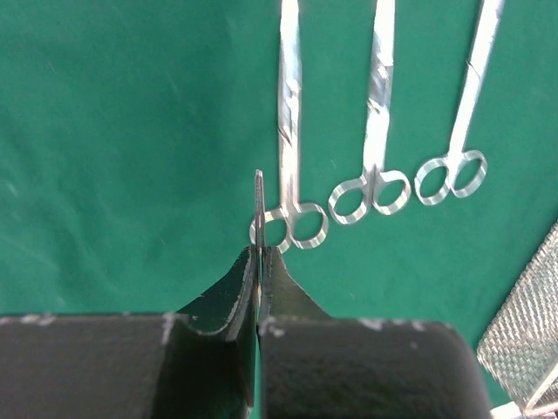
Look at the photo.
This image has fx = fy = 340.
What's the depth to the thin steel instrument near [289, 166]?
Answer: 18.6 centimetres
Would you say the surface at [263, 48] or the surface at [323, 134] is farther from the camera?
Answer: the surface at [323, 134]
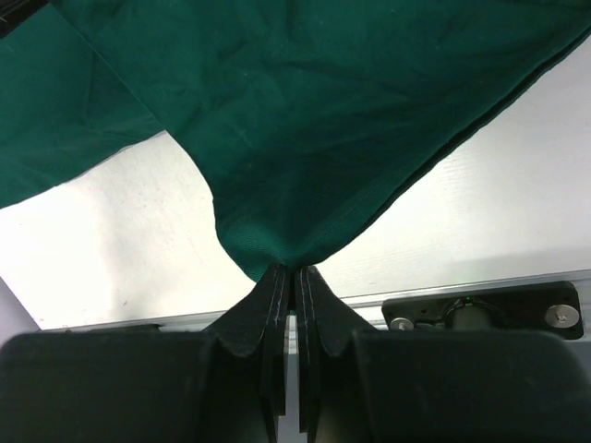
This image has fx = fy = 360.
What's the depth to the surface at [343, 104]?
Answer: 29.1 centimetres
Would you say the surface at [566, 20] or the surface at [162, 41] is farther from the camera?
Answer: the surface at [162, 41]
